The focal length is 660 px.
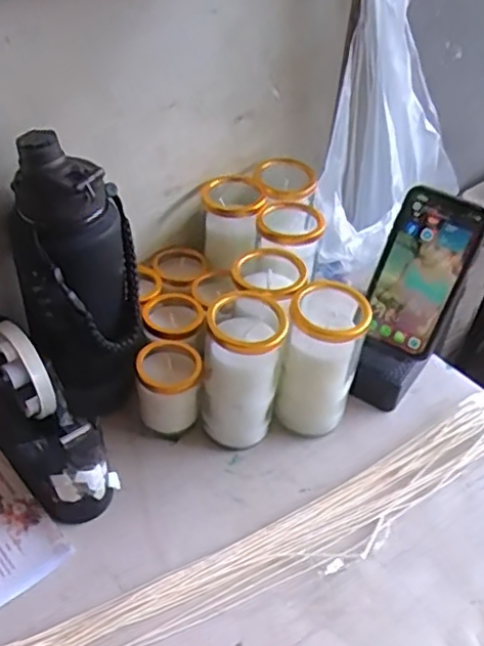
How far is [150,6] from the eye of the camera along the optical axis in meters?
0.57

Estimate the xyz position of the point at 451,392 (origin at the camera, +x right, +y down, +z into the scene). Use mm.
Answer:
(219, 73, 701)

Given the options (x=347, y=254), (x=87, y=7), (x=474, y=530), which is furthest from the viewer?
(x=347, y=254)

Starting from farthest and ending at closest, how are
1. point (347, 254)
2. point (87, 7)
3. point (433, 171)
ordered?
point (433, 171) → point (347, 254) → point (87, 7)

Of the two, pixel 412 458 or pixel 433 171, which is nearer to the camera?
pixel 412 458

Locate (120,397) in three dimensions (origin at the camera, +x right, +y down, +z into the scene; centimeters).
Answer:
(-12.0, 7.4, 64.2)

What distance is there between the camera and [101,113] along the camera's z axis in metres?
0.61

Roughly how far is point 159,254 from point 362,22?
0.31m

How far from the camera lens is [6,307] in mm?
619

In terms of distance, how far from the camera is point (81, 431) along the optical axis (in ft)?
1.66

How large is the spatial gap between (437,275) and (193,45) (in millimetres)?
311

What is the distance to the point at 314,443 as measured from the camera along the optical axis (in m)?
0.64

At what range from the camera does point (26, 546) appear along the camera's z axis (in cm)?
53.5

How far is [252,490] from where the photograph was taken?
59.6 centimetres

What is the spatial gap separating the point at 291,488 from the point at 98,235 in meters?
0.28

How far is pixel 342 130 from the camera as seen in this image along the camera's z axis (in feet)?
2.38

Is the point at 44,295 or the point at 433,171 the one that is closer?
the point at 44,295

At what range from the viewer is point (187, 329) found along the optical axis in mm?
654

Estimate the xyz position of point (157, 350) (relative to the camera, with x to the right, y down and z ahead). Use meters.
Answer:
(-0.080, 0.026, 0.621)

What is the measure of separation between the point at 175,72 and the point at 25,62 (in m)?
0.16

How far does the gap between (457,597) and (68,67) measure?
540 millimetres

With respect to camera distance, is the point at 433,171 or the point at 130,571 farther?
the point at 433,171

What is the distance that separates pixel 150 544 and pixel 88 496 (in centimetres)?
7.0
